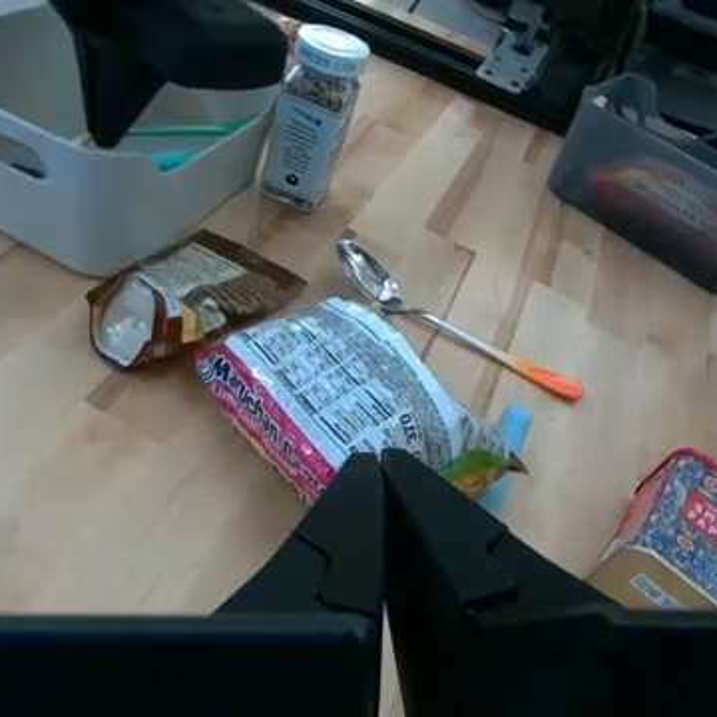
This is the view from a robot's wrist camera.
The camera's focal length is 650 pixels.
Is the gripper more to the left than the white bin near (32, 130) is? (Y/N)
N
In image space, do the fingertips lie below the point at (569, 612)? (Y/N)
N.
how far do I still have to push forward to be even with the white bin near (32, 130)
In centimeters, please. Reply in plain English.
Looking down the gripper's axis, the fingertips are behind the white bin near (32, 130) by 21.3 centimeters.
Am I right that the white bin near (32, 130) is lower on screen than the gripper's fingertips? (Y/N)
N.
